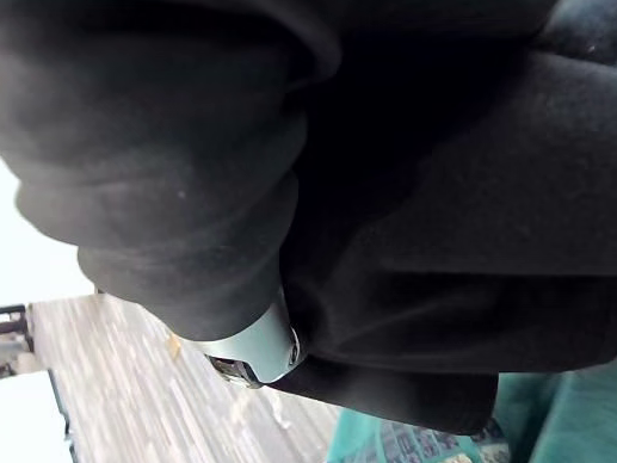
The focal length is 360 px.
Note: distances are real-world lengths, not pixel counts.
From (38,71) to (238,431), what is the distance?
50.16 inches

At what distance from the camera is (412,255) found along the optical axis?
7.9 cm

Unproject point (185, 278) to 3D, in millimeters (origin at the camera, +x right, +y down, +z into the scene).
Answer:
(-22, 9, 65)

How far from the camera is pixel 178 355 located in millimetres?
1424

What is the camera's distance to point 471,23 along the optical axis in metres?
0.063

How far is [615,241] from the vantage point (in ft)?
0.262

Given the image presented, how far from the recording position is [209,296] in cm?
6.9

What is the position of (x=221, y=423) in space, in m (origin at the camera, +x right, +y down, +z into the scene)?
(-0.294, 0.649, 1.196)

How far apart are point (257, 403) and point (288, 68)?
1.129 meters

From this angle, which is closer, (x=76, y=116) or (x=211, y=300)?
(x=76, y=116)

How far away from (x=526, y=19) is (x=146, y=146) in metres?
0.069

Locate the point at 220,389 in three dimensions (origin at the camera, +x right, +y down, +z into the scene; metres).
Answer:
(-0.297, 0.535, 1.196)

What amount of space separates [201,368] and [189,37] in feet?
4.589

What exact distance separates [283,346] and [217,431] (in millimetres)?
1332

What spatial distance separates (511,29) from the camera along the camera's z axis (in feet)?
0.218

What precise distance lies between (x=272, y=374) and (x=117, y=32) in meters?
0.086

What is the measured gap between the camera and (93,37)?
1.64 inches

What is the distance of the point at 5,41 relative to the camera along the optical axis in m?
0.041

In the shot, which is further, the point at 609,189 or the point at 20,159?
the point at 609,189

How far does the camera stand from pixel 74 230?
5.7 cm
